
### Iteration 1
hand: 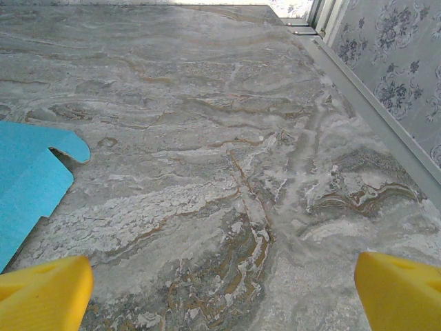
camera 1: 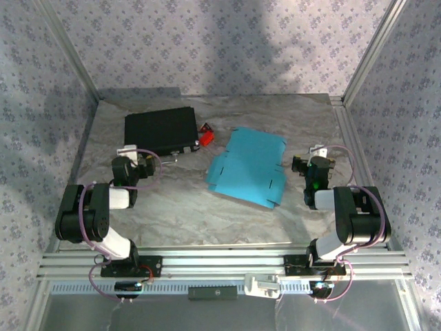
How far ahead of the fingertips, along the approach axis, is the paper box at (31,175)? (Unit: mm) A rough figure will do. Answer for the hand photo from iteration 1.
78 millimetres


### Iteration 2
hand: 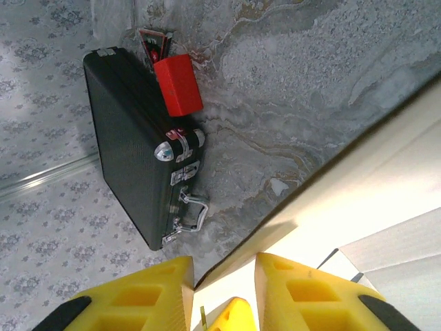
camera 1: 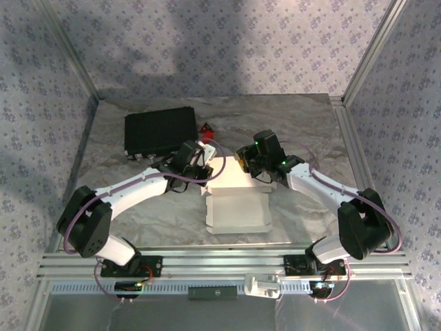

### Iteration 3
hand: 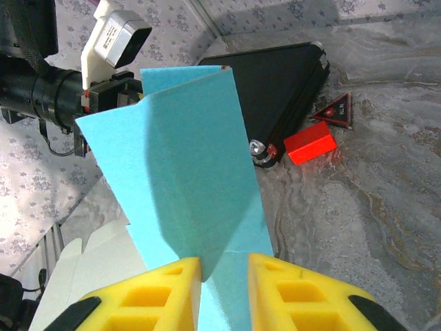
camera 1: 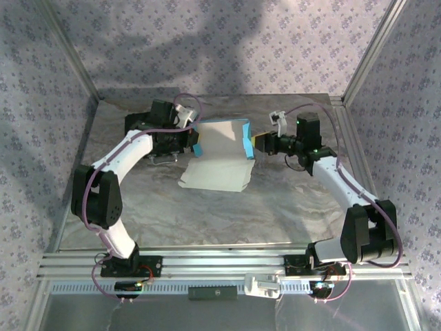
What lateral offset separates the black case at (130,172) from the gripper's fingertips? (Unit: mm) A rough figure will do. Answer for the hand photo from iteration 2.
left by 133 millimetres

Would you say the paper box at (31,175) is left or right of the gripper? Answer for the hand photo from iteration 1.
left

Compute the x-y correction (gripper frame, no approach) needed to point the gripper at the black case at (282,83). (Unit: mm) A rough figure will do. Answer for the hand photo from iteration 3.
right by 90 millimetres / up by 14 millimetres

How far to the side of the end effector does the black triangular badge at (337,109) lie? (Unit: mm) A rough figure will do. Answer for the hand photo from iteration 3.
right by 166 millimetres

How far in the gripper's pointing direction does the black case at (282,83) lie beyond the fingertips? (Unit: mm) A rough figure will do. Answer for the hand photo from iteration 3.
336 millimetres

